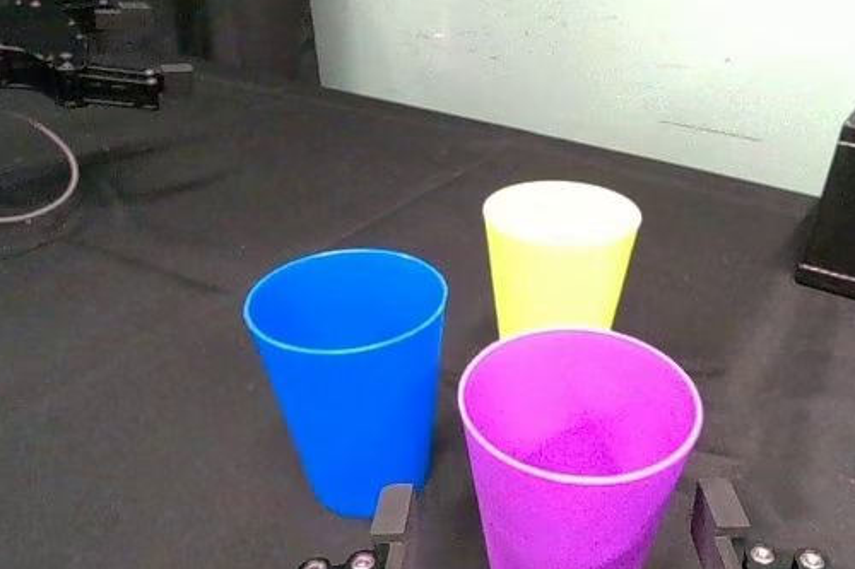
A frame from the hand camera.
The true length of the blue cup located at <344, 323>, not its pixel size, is 3.5 in.
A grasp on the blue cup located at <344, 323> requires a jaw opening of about 2.1 in.
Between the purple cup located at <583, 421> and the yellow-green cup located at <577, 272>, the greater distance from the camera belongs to the yellow-green cup.
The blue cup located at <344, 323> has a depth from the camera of 9.9 in.
